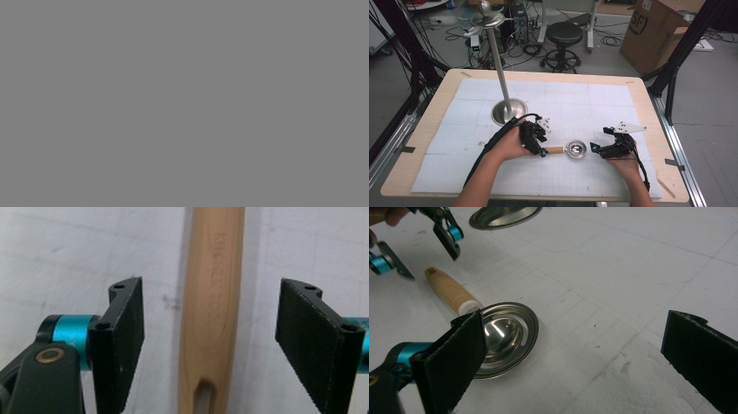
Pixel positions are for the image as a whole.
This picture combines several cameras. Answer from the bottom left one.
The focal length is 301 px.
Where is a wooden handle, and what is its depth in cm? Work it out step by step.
Position in the image: (210, 302)
Edge pixels: (181, 303), (238, 308)
Size in pixels = sqrt((238 - 181)^2 + (308 - 303)^2) = 57 px
Real size: about 2.3 cm
Depth = focal length * real size / size in pixels = 301 * 2.3 / 57 = 12.1 cm
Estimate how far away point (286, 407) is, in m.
0.130
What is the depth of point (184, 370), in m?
0.119
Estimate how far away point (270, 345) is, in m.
0.135
